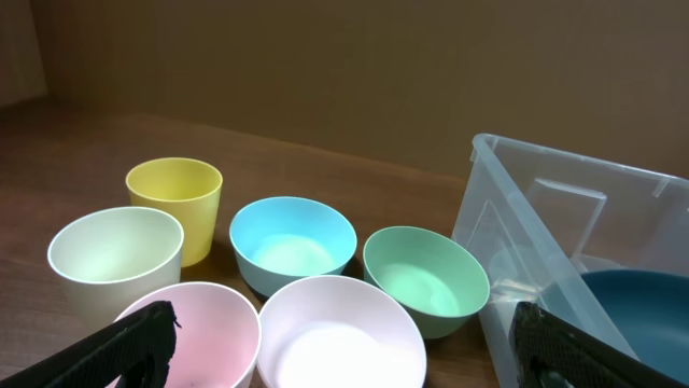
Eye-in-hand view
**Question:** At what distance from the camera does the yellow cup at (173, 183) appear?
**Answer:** 334mm

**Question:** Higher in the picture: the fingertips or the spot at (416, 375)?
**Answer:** the fingertips

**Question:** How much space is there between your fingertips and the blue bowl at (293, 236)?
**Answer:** 299mm

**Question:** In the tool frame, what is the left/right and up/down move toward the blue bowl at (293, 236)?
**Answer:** 58mm left; 140mm down

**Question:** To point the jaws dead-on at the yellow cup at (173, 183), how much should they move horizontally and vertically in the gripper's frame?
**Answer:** 165mm left; 66mm down

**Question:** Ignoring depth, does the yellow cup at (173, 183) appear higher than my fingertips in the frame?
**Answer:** yes

